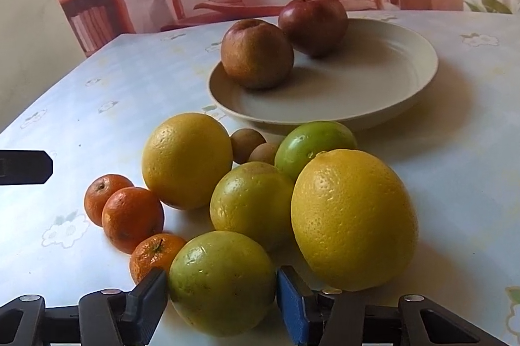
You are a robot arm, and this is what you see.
Query: From the camera's view, which side of the brownish apple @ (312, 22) should I push, right or left, to slide it away from the green fruit @ (221, 278)?
Result: left
Query: If you ran a tape measure from the lens to each object, which of the green fruit @ (221, 278) or the brownish apple would give the smaller reading?
Result: the green fruit
Query: If the photo were cut vertically halfway between the brownish apple and the green fruit @ (221, 278), would the brownish apple be on the left or right piece?
Result: right
Query: In a nearest-first ordering of the orange @ (160, 249) and the brownish apple by distance from the camera, would placing the brownish apple first be wrong or correct?
Result: wrong
Query: If you spun the picture half a turn, which of the orange @ (160, 249) or the brownish apple would sit lower in the frame?
Result: the brownish apple
